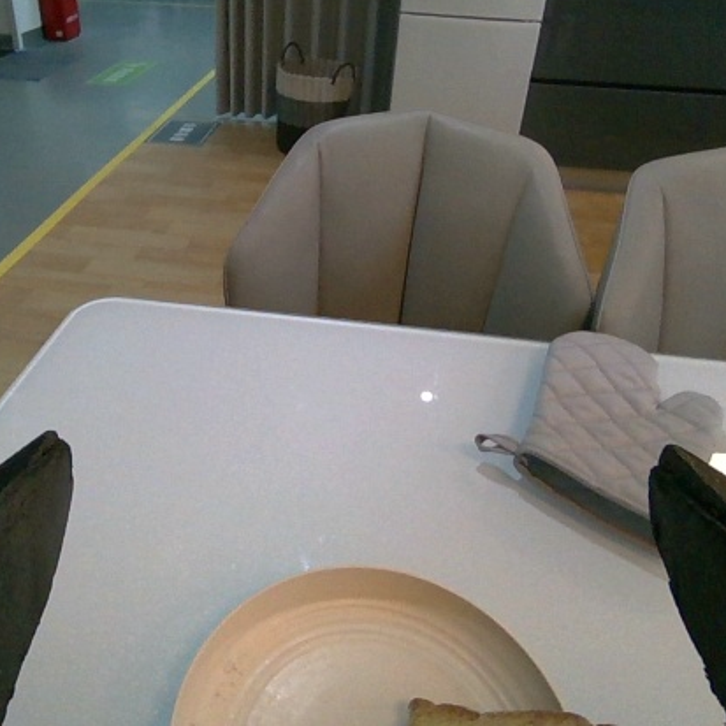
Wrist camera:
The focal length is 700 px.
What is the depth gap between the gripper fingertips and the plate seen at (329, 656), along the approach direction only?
About 0.204 m, forward only.
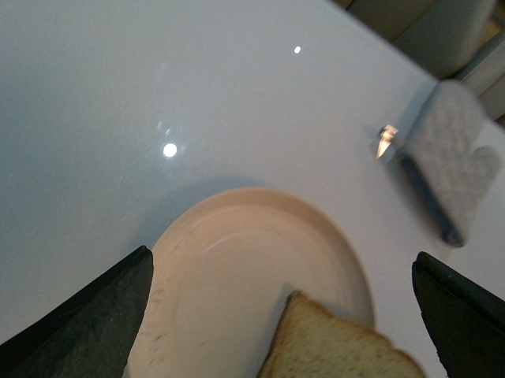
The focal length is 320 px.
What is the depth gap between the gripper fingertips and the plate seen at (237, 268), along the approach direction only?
About 0.138 m, forward only.
